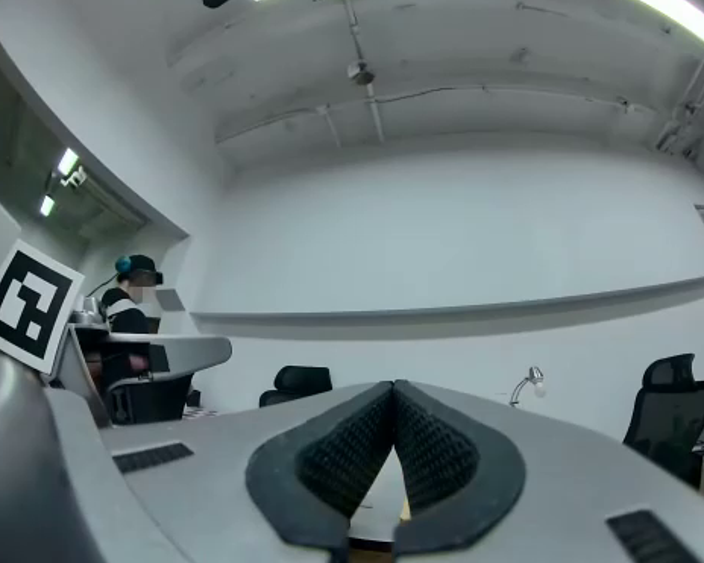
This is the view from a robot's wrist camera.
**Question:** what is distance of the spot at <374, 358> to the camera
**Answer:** around 139.8 centimetres

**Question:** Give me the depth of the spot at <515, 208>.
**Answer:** around 131.2 centimetres

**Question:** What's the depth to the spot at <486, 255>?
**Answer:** around 125.9 centimetres

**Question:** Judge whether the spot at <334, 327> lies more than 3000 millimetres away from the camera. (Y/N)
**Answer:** N

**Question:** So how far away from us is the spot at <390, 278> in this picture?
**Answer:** around 140.2 centimetres

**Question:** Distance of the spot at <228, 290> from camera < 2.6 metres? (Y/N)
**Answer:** Y

